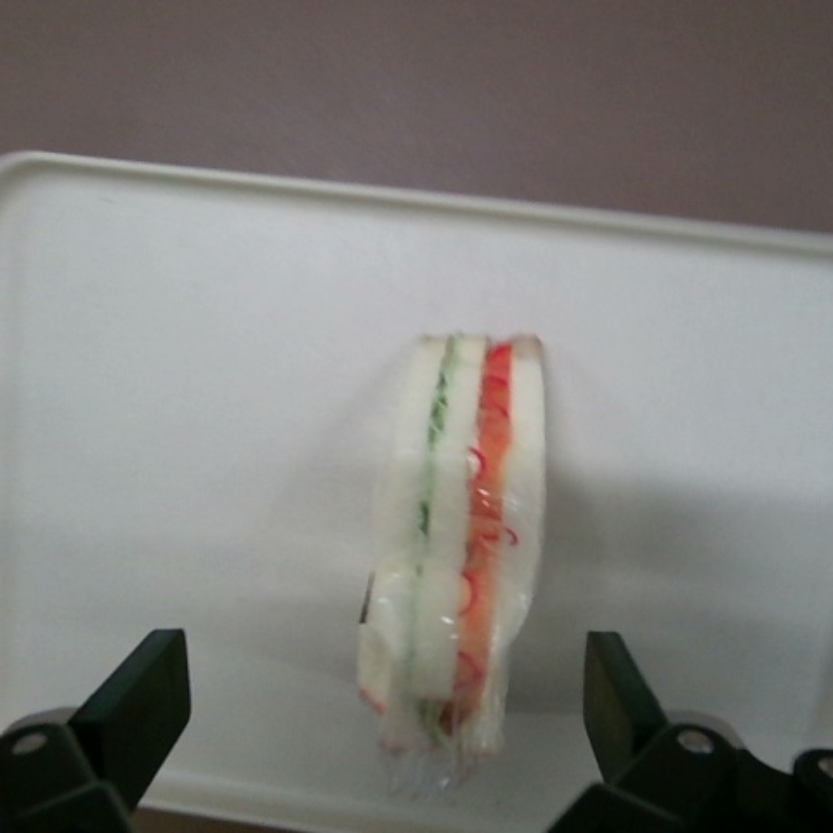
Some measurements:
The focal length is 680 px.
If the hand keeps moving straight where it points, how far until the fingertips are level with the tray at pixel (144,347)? About 12.1 centimeters, forward only.
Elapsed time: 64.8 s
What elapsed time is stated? 64.8 s
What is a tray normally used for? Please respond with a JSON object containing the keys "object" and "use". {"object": "tray", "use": "holding and carrying items"}
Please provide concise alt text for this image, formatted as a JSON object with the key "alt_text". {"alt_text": "A plastic-wrapped sandwich in a white tray, viewed between two black gripper fingers"}
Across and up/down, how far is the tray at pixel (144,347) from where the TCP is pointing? 10.8 centimeters to the left and 6.5 centimeters up.
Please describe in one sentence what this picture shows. A sandwich wrapped in clear plastic rests in a white tray on a brownish surface, with two black gripper fingers visible at the lower edge of the view.
